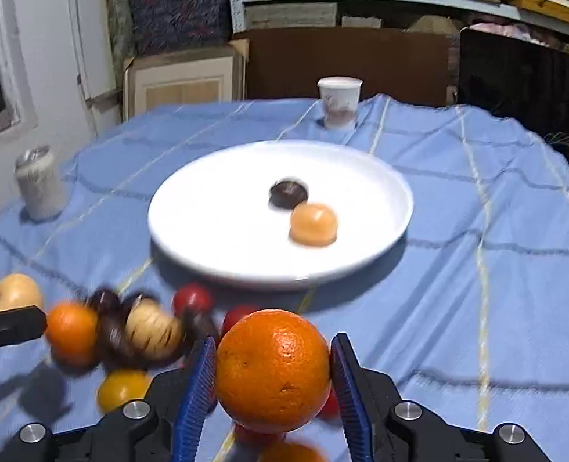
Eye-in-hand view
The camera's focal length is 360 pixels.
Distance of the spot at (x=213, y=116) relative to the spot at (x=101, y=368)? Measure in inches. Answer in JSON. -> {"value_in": 23.8}
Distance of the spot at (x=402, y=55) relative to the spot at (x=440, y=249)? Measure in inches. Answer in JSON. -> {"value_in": 47.2}
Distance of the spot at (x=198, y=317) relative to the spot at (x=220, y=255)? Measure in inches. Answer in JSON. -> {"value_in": 4.2}
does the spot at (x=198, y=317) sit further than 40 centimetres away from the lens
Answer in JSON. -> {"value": false}
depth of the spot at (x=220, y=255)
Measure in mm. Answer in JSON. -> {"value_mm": 314}
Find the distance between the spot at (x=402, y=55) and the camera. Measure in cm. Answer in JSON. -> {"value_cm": 122.7}
